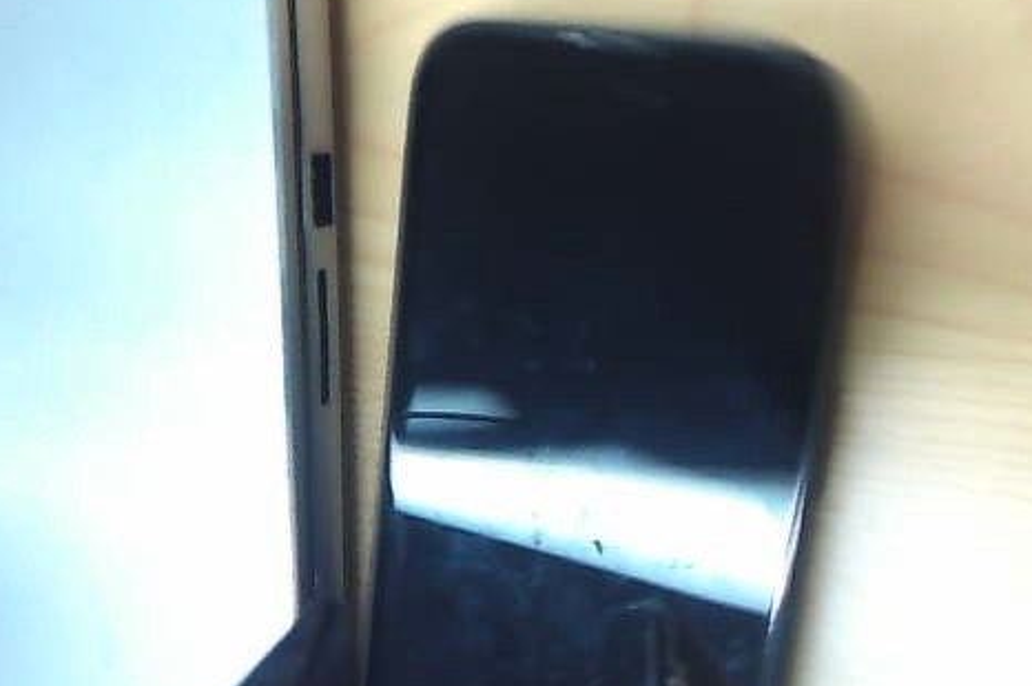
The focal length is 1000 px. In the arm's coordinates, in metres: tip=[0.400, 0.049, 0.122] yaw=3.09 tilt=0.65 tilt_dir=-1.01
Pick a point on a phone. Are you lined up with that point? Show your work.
Phone: pixel (625, 200)
Where the gripper would land if it went straight down: (715, 475)
Error right in the picture ≈ -0.014 m
Error up in the picture ≈ 0.042 m
Picture right, in the arm's axes = (cos(yaw), sin(yaw)) = (cos(3.09), sin(3.09)) = (-0.999, 0.052)
Picture up, in the arm's axes = (-sin(yaw), cos(yaw)) = (-0.052, -0.999)
Move = error right · picture right + error up · picture up = -0.014 · (-0.999, 0.052) + 0.042 · (-0.052, -0.999) = (0.012, -0.043) m
New position = tip + move = (0.400, 0.049) + (0.012, -0.043) = (0.412, 0.006) m
Distance to move = √(0.012² + (-0.043)²) = 0.045 m
Lined up (within 0.02 m)? 0.045 ≥ 0.02, so no
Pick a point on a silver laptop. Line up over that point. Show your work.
Silver laptop: pixel (114, 425)
Where the gripper would land if it went straight down: (715, 475)
Error right in the picture ≈ -0.125 m
Error up in the picture ≈ -0.004 m
Picture right, in the arm's axes = (cos(yaw), sin(yaw)) = (cos(3.09), sin(3.09)) = (-0.999, 0.052)
Picture up, in the arm's axes = (-sin(yaw), cos(yaw)) = (-0.052, -0.999)
Move = error right · picture right + error up · picture up = -0.125 · (-0.999, 0.052) + (-0.004) · (-0.052, -0.999) = (0.125, -0.003) m
New position = tip + move = (0.400, 0.049) + (0.125, -0.003) = (0.525, 0.046) m
Distance to move = √(0.125² + (-0.003)²) = 0.125 m
Already lined up (within 0.02 m)? 0.125 ≥ 0.02, so no
